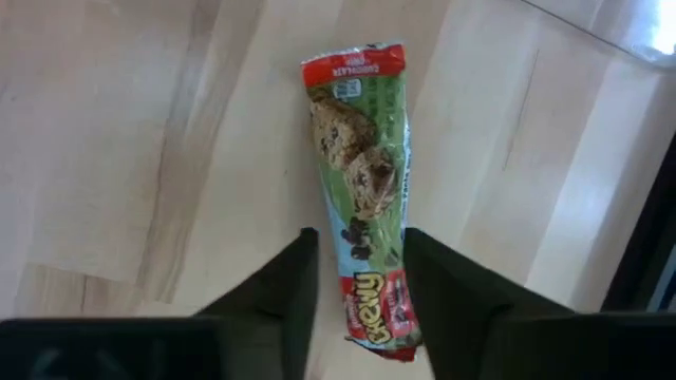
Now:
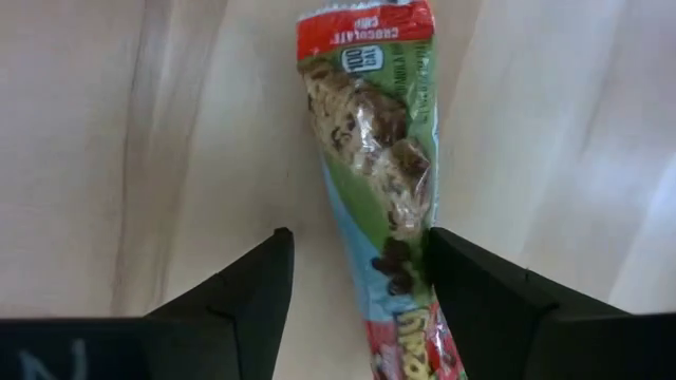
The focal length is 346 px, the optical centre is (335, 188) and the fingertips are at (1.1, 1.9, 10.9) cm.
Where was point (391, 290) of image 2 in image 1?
[353, 255]
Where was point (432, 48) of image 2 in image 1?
[399, 81]
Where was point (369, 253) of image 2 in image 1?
[341, 228]
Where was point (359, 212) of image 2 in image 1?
[336, 199]
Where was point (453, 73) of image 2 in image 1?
[412, 104]
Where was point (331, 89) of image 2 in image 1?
[324, 109]
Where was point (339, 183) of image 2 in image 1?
[325, 176]
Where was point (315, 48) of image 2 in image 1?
[319, 79]
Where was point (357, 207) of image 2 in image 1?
[335, 195]
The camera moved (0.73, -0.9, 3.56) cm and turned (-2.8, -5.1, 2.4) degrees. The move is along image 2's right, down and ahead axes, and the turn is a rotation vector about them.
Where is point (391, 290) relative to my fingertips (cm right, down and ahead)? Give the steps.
In image 1: (353, 255)
Lens distortion: small
Without the rotation = (353, 255) rotated by (2.8, 5.1, -2.4) degrees = (386, 237)
Parallax in y = 237 - 290 = -53 px
Pixels from centre = 237 - 188 = 49 px
Depth = (focal length × move down - pixels from centre × move ahead) / parallax = (346 × (-0.9) - 49 × 3.56) / (-53) = (-311.4 - 174.44) / (-53) = -485.84 / (-53) = 9.2 cm
Right of the camera = (x - centre x) × depth / focal length = (391 - 335) × 9.2 / 346 = 1.5 cm
Down from the camera = (y - centre y) × depth / focal length = (290 - 188) × 9.2 / 346 = 2.7 cm
From the fingertips = (right, down, depth) - fingertips = (1.5, 2.7, 9.2) - (1.1, 1.9, 10.9) = (0.4, 0.8, -1.7) cm
Would closing now pinch that exact spot? yes
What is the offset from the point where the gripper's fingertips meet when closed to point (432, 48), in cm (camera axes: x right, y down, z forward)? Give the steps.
In image 1: (399, 81)
Lens distortion: small
Without the rotation = (399, 81) rotated by (2.8, 5.1, -2.4) degrees = (428, 56)
Parallax in y = 56 - 48 = 8 px, too small to triangulate
Depth by eye ≈ 8.9 cm
Right of the camera = (x - centre x) × depth / focal length = (432 - 335) × 8.9 / 346 = 2.5 cm
Down from the camera = (y - centre y) × depth / focal length = (48 - 188) × 8.9 / 346 = -3.6 cm
From the fingertips = (right, down, depth) - fingertips = (2.5, -3.6, 8.9) - (1.1, 1.9, 10.9) = (1.4, -5.5, -2.0) cm
Would closing now pinch that exact spot? no
